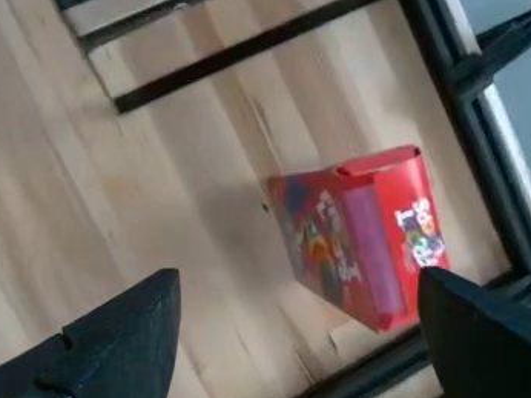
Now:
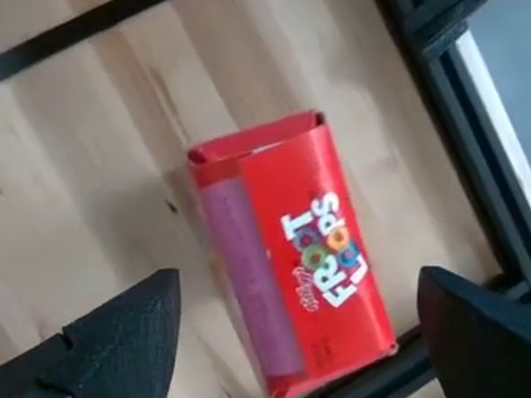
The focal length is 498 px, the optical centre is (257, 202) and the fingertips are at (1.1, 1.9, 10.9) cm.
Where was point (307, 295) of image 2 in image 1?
[409, 261]
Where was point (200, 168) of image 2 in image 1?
[344, 178]
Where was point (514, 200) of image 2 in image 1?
[524, 213]
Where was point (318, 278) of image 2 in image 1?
[415, 252]
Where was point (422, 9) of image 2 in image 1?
[461, 66]
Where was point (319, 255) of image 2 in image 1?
[417, 237]
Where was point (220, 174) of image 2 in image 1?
[357, 183]
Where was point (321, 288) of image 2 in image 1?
[417, 258]
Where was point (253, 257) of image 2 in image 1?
[375, 236]
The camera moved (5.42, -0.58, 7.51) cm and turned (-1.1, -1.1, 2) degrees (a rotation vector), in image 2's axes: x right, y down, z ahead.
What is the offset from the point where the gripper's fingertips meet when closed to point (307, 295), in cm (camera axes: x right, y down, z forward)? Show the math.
Same point in image 1: (409, 261)
Lens distortion: small
Corrected for the turn = (409, 261) rotated by (1.1, 1.1, -2) degrees = (421, 246)
Parallax in x = 421 - 307 = 114 px
Pixels from centre = 421 - 257 = 164 px
Depth = (focal length * move right - pixels from centre * move ahead) / parallax = (498 * 5.42 - 164 * 7.51) / 114 = (2699.16 - 1231.64) / 114 = 1467.52 / 114 = 12.9 cm
Right of the camera = (x - centre x) * depth / focal length = (307 - 257) * 12.9 / 498 = 1.3 cm
Down from the camera = (y - centre y) * depth / focal length = (295 - 202) * 12.9 / 498 = 2.4 cm
Offset = (right, down, depth) - fingertips = (1.3, 2.4, 12.9) - (1.1, 1.9, 10.9) = (0.2, 0.5, 2.0) cm
Would the fingertips close on that exact spot? no
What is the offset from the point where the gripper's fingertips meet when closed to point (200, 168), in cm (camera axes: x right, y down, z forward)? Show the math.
Same point in image 1: (344, 178)
Lens distortion: small
Corrected for the turn = (344, 178) rotated by (1.1, 1.1, -2) degrees = (353, 165)
Parallax in x = 353 - 200 = 153 px
Pixels from centre = 353 - 257 = 96 px
Depth = (focal length * move right - pixels from centre * move ahead) / parallax = (498 * 5.42 - 96 * 7.51) / 153 = (2699.16 - 720.96) / 153 = 1978.2 / 153 = 12.9 cm
Right of the camera = (x - centre x) * depth / focal length = (200 - 257) * 12.9 / 498 = -1.5 cm
Down from the camera = (y - centre y) * depth / focal length = (168 - 202) * 12.9 / 498 = -0.9 cm
Offset = (right, down, depth) - fingertips = (-1.5, -0.9, 12.9) - (1.1, 1.9, 10.9) = (-2.6, -2.8, 2.0) cm
Would the fingertips close on that exact spot? no
